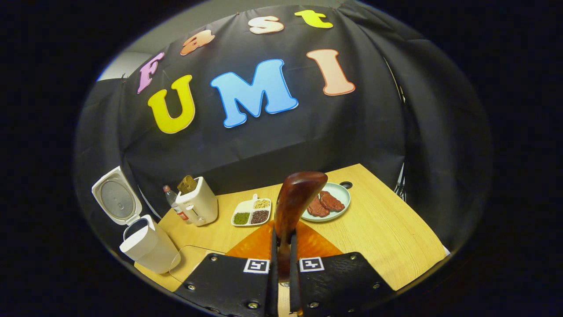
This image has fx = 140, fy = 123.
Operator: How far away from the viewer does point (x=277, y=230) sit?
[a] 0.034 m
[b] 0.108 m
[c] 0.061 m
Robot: b
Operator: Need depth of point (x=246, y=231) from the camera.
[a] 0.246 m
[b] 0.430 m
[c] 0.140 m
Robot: b
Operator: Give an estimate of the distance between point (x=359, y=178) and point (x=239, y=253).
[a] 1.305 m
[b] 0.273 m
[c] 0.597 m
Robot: c
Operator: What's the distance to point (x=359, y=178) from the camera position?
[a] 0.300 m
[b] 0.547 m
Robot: b
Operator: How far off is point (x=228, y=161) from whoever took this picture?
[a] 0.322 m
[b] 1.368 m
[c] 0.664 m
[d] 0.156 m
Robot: c
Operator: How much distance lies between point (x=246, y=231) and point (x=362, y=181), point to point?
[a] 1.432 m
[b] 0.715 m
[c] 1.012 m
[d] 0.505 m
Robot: d
